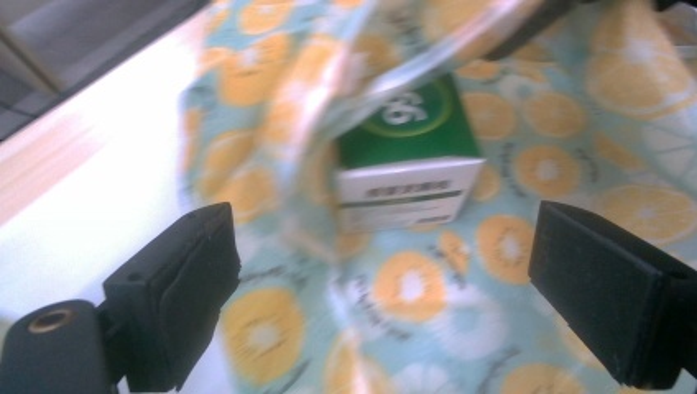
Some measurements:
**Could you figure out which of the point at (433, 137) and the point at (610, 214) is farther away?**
point at (610, 214)

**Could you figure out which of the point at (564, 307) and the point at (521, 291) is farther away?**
point at (521, 291)

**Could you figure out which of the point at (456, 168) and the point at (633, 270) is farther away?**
point at (456, 168)

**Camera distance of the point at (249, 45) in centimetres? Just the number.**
27.1

